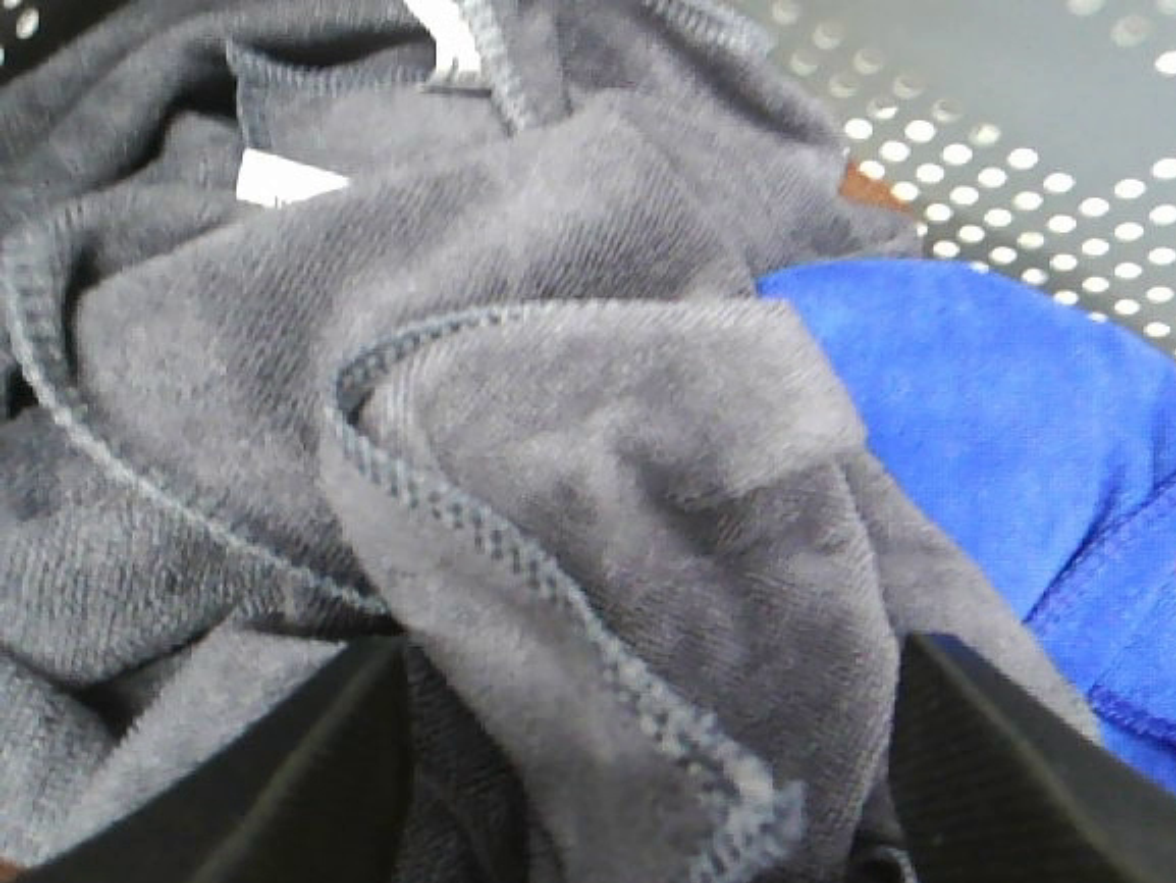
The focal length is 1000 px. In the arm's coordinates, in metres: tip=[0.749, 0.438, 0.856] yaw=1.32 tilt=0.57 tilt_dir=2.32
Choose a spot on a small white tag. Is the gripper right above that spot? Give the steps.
Small white tag: at (274, 182)
Going straight down, the gripper lands at: (648, 708)
Gap right in the picture ≈ -0.047 m
Gap up in the picture ≈ 0.081 m
Picture right, in the arm's axes = (cos(yaw), sin(yaw)) = (cos(1.32), sin(1.32)) = (0.248, 0.969)
Picture up, in the arm's axes = (-sin(yaw), cos(yaw)) = (-0.969, 0.248)
Move = gap right · picture right + gap up · picture up = -0.047 · (0.248, 0.969) + 0.081 · (-0.969, 0.248) = (-0.090, -0.025) m
New position = tip + move = (0.749, 0.438) + (-0.090, -0.025) = (0.659, 0.413) m
Distance to move = √((-0.090)² + (-0.025)²) = 0.093 m
Lined up (within 0.02 m)? 0.093 ≥ 0.02, so no
